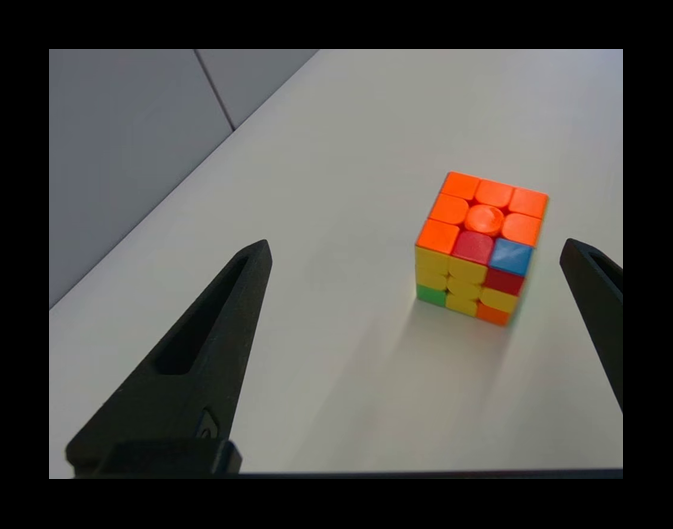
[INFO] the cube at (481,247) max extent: 77 millimeters
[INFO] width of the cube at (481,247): 55 millimeters
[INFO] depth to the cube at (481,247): 189 millimeters
